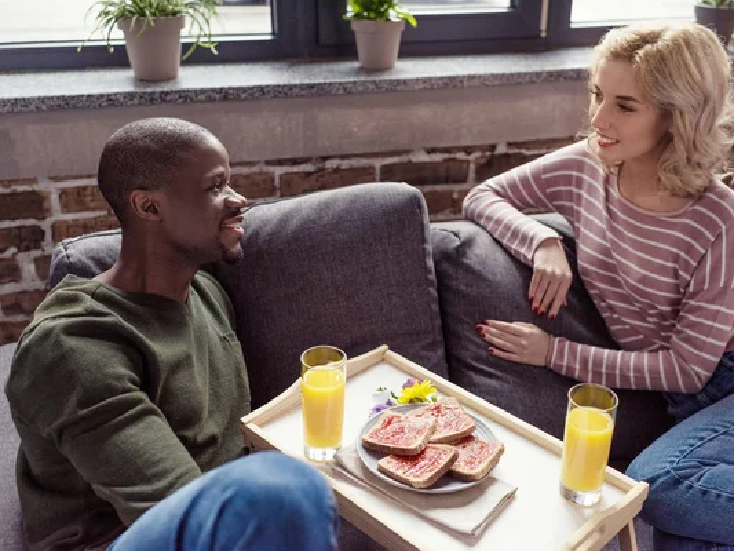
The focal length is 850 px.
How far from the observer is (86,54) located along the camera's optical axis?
216 centimetres

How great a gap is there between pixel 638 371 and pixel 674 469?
0.75ft

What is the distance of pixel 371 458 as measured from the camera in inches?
49.8

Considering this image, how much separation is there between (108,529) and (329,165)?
1103 mm

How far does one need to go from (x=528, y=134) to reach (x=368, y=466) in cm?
128

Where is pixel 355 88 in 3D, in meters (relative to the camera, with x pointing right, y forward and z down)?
(-0.03, 2.07, -0.45)

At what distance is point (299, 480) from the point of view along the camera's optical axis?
648 mm

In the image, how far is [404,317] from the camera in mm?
1735

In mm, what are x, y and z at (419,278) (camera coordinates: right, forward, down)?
(109, 1754, 7)

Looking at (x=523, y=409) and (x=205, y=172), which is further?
(x=523, y=409)

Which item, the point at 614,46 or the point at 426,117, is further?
the point at 426,117

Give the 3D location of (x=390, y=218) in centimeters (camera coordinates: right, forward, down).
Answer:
(5, 174, -12)

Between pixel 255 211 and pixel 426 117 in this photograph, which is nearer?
pixel 255 211

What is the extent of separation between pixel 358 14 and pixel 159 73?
1.71 feet

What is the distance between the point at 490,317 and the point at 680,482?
1.63 ft

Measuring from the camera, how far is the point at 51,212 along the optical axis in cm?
202

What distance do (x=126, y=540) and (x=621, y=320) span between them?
1.30 m

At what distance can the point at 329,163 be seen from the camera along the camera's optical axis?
2.16 m

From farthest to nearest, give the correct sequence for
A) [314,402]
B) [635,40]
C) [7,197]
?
[7,197]
[635,40]
[314,402]

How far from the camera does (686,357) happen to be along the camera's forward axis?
5.35 feet

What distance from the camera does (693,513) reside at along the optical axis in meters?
1.48

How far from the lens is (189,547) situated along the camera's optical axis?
0.65 meters

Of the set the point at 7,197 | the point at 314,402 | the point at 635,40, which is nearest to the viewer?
the point at 314,402
